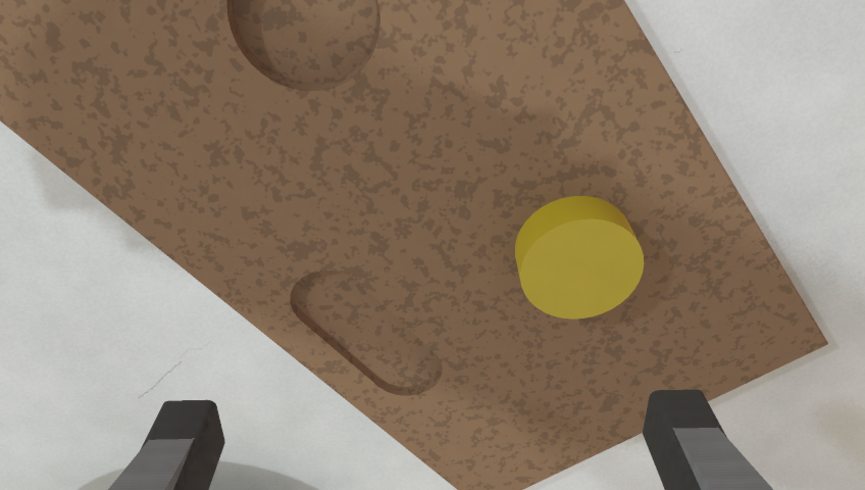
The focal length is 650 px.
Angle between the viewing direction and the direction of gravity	34°
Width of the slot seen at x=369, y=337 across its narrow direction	0.020 metres
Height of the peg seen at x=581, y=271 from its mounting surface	0.010 metres
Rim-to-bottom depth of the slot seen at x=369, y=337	0.003 metres
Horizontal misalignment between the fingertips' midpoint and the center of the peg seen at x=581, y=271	0.035 metres
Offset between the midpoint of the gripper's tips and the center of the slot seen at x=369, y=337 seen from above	0.039 metres
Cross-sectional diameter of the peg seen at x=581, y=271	0.028 metres
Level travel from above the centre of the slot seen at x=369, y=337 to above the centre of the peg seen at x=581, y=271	0.057 metres
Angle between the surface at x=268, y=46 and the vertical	90°
